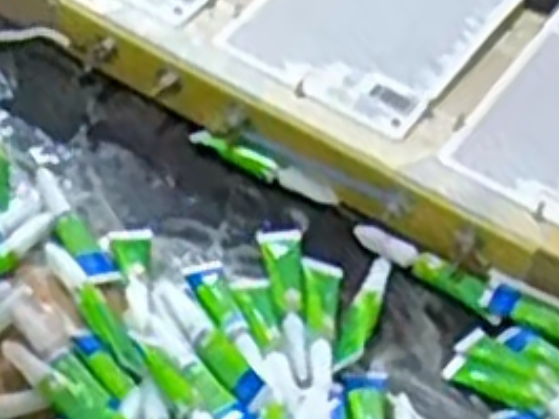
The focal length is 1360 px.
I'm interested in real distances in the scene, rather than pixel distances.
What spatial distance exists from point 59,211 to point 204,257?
7.4 cm

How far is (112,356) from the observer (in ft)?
1.92

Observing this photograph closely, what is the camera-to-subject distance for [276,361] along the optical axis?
609 millimetres

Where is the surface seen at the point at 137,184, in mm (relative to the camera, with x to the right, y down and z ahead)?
(-73, -13, 696)

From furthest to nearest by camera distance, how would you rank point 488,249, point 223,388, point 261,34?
point 261,34, point 488,249, point 223,388

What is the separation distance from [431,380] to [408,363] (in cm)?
1.4

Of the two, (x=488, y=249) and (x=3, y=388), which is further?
(x=488, y=249)

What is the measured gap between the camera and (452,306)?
0.66 meters

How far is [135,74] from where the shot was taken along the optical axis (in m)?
0.72

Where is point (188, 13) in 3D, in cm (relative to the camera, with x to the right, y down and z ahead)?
(-4.9, -10.5, 73.3)

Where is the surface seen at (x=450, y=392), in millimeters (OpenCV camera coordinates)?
(78, 83, 623)

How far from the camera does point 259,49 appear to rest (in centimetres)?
72.3

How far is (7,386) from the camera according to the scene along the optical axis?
580 mm

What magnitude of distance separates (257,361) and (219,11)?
21.8cm

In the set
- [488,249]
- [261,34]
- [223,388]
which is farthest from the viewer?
[261,34]

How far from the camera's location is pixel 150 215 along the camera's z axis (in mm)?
680

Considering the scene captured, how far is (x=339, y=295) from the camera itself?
64.4cm

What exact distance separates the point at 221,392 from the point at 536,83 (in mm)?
257

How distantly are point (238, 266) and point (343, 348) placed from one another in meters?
0.07

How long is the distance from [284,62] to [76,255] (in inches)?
6.38

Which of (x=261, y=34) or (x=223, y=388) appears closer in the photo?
(x=223, y=388)

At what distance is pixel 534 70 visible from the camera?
72.2 cm
